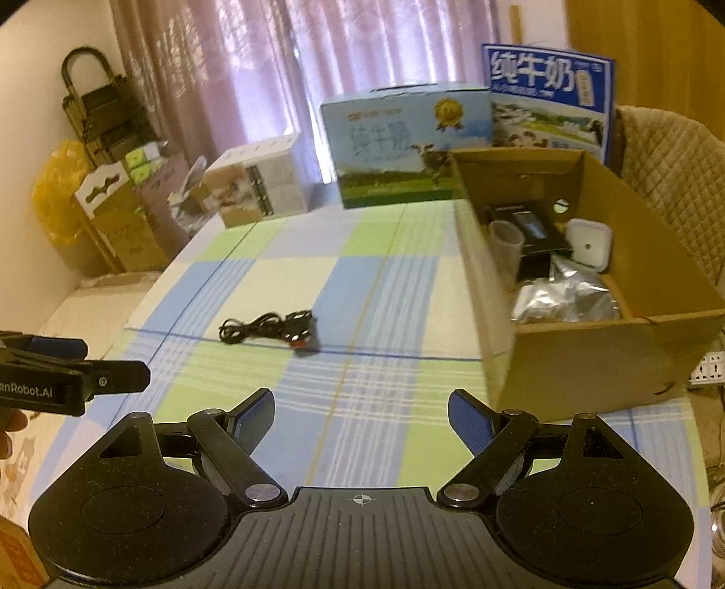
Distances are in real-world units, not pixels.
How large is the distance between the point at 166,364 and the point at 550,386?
0.45 m

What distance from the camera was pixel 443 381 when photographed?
321mm

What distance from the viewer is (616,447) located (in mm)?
63

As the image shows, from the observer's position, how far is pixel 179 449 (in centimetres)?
7.7

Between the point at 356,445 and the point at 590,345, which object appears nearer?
the point at 590,345

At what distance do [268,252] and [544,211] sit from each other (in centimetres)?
44.0

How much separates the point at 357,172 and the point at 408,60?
998 mm

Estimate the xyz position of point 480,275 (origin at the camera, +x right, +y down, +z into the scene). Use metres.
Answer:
(0.107, -0.034, 0.289)

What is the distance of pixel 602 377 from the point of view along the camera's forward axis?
20.9cm

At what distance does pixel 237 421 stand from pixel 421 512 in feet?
0.20

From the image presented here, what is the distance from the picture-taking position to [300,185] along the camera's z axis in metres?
0.58

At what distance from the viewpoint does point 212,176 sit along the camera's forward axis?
559 millimetres

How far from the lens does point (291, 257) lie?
0.53 metres

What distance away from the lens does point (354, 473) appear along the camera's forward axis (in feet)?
0.88

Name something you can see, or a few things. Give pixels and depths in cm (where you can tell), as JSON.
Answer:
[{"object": "black flat package", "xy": [535, 229], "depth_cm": 39.1}, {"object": "crinkled silver foil bag", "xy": [567, 299]}, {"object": "clear plastic cup", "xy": [505, 243]}]

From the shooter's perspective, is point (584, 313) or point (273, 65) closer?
point (584, 313)

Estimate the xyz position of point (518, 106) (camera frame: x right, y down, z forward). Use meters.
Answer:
(0.262, -0.346, 0.444)

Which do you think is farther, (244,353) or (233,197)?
(233,197)
